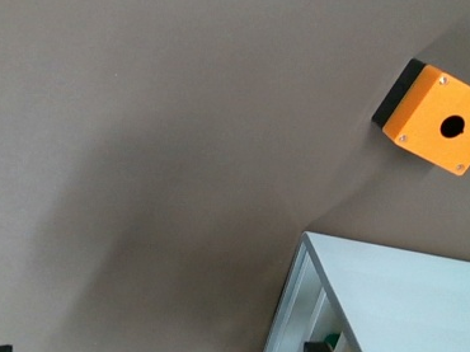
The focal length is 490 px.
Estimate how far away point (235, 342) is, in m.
0.610
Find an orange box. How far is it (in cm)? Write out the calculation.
Location: (432, 113)
Edges: (420, 155), (460, 81)
Apparent size = sqrt((460 - 420)^2 + (155 - 81)^2) = 84 px
Actual size ≈ 7.0 cm
Depth = focal length * actual size / apparent size = 490 * 7.0 / 84 = 40.8 cm
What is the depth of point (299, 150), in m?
0.504
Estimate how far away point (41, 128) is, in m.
0.496
